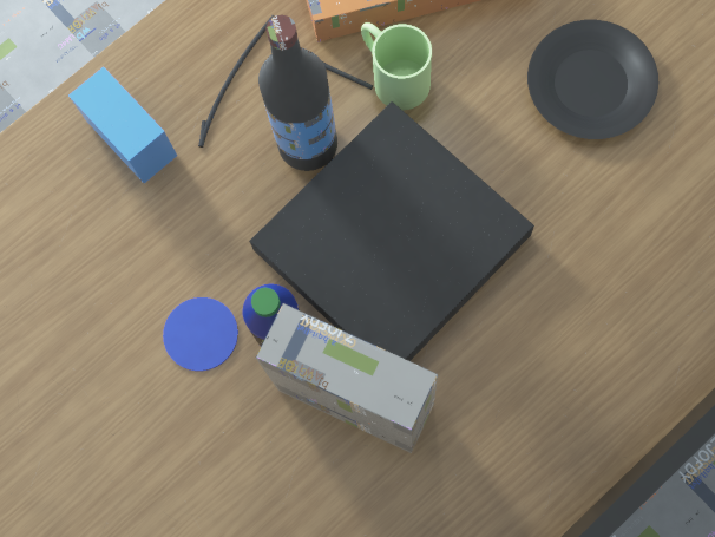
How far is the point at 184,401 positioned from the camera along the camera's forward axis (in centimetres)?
132.0

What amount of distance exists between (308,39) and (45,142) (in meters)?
0.36

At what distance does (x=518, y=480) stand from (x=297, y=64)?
1.755 feet

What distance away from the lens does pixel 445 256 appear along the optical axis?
1.31 meters

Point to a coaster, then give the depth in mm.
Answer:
[201,334], 1337 mm

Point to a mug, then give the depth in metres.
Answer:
(400, 59), 1.423 metres

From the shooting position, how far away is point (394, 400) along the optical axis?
1.10 meters

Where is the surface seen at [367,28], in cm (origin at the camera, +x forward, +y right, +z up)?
(135.8, 1.2, 29.3)

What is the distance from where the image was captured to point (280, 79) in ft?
3.88

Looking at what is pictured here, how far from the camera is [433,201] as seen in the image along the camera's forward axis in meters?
1.33

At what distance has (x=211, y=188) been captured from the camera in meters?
1.39

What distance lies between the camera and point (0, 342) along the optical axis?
135.0cm

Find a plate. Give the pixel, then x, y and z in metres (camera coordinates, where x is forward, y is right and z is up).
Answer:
(592, 79), at (1.404, 0.299, 0.239)

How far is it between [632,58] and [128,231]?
672 mm

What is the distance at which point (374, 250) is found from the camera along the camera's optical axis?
1317 millimetres

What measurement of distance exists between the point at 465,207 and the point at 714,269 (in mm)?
312

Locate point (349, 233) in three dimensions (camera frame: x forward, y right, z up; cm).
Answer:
(132.4, -0.9, 4.2)
